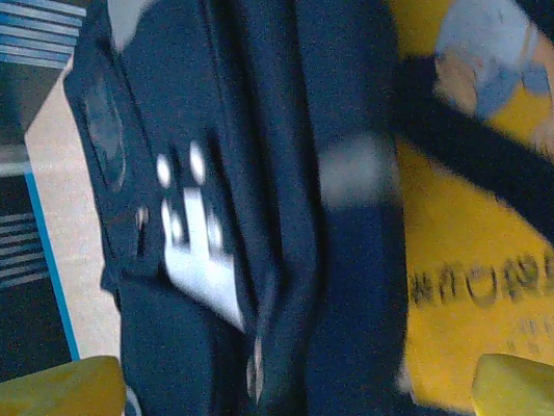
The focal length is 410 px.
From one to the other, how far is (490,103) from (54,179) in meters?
0.61

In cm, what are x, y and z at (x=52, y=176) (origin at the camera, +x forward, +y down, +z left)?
(61.2, -4.6, 33.2)

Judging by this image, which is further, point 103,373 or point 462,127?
point 462,127

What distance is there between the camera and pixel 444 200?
0.576 ft

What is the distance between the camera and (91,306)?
22.61 inches

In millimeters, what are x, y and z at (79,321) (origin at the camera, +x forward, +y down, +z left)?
(632, 177, 306)

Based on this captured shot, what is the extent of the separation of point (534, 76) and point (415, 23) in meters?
0.06

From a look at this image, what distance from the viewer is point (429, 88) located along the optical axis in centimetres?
17.4

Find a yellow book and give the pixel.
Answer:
(498, 253)

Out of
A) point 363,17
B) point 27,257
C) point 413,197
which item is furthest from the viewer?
point 27,257

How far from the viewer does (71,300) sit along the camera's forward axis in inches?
25.34

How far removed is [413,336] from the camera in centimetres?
19.7

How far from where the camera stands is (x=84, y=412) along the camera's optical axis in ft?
0.26

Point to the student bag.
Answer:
(290, 284)

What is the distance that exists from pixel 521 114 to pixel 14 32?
18.64 inches

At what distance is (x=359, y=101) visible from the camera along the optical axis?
0.12 metres

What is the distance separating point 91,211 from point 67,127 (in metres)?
0.12

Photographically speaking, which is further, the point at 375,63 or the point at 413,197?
the point at 413,197

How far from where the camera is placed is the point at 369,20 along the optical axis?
0.379 ft
